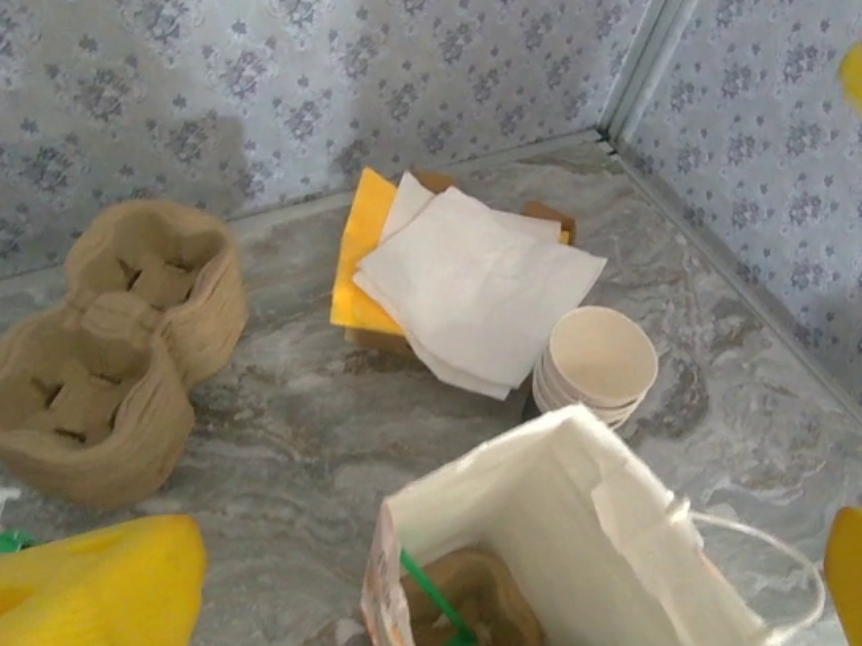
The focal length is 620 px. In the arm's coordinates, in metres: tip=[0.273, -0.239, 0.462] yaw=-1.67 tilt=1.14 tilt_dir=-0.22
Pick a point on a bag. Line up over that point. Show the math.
Bag: pixel (598, 542)
Going straight down, the gripper lands: below the image
Offset right in the image ≈ 0.113 m
Offset up in the image ≈ 0.089 m
Image right, in the arm's axes = (cos(yaw), sin(yaw)) = (cos(-1.67), sin(-1.67)) = (-0.099, -0.995)
Image up, in the arm's axes = (-sin(yaw), cos(yaw)) = (0.995, -0.099)
Move = offset right × image right + offset up × image up = 0.113 × (-0.099, -0.995) + 0.089 × (0.995, -0.099) = (0.077, -0.121) m
New position = tip + move = (0.273, -0.239) + (0.077, -0.121) = (0.350, -0.360) m
Length of the move = √(0.077² + (-0.121)²) = 0.143 m
Already lined up (within 0.02 m)? 0.143 ≥ 0.02, so no
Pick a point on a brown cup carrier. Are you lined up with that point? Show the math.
Brown cup carrier: pixel (91, 418)
Going straight down, the gripper lands: below the image
Offset right in the image ≈ -0.212 m
Offset up in the image ≈ 0.181 m
Image right, in the arm's axes = (cos(yaw), sin(yaw)) = (cos(-1.67), sin(-1.67)) = (-0.099, -0.995)
Image up, in the arm's axes = (-sin(yaw), cos(yaw)) = (0.995, -0.099)
Move = offset right × image right + offset up × image up = -0.212 × (-0.099, -0.995) + 0.181 × (0.995, -0.099) = (0.201, 0.193) m
New position = tip + move = (0.273, -0.239) + (0.201, 0.193) = (0.474, -0.046) m
Length of the move = √(0.201² + 0.193²) = 0.279 m
Lined up (within 0.02 m)? 0.279 ≥ 0.02, so no
